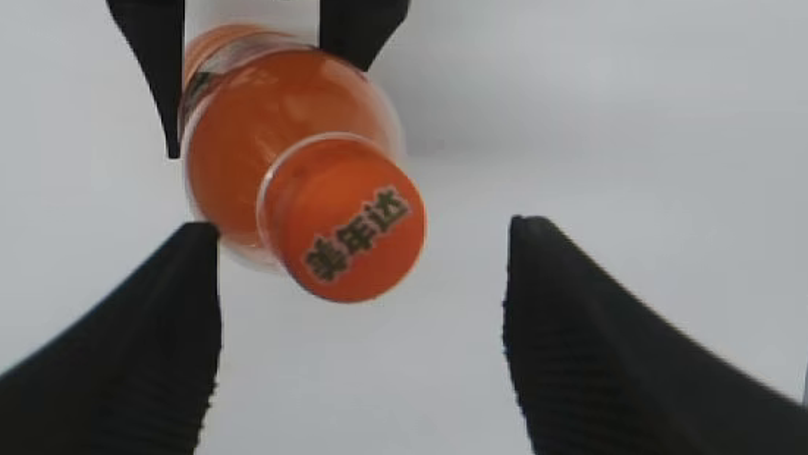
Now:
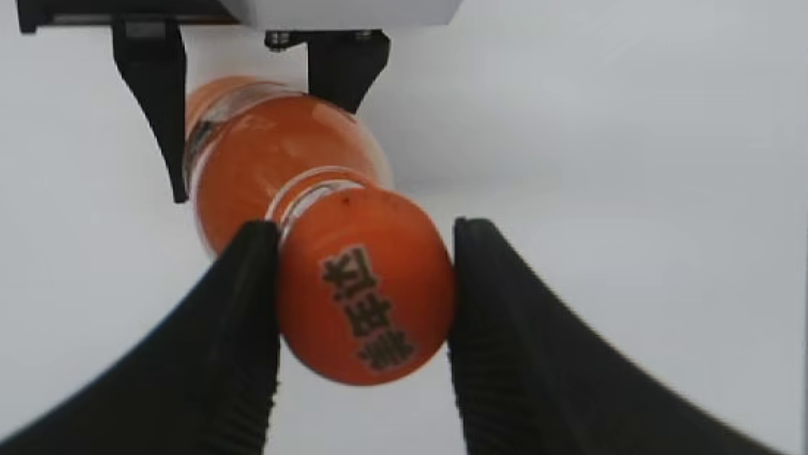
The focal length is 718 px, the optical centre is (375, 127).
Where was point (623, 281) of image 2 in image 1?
[635, 260]
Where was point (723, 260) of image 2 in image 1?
[740, 243]
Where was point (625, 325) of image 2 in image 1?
hidden
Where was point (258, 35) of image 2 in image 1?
out of view
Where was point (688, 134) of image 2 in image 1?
[714, 110]
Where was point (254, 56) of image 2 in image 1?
[261, 3]
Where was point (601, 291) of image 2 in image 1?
[612, 270]
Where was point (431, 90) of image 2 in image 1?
[447, 51]
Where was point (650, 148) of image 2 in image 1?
[673, 124]
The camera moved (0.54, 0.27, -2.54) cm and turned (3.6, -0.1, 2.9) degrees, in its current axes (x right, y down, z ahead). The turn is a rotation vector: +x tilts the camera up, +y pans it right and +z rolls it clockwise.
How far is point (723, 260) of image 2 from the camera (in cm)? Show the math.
Same point in image 1: (740, 243)
Lens distortion: small
With the camera's turn undone = (740, 243) rotated by (-3.6, 0.1, -2.9) degrees = (752, 271)
Shift in x = 752 - 723 = 29 px
Pixels from centre = 752 - 375 = 377 px
Depth = (focal length × move right - pixels from centre × move ahead) / shift = (718 × 0.54 - 377 × (-2.54)) / 29 = (387.72 - (-957.58)) / 29 = 1345.3 / 29 = 46.4 cm
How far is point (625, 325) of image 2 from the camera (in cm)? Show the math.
Same point in image 1: hidden, so can't triangulate
Estimated depth ≈ 45.6 cm
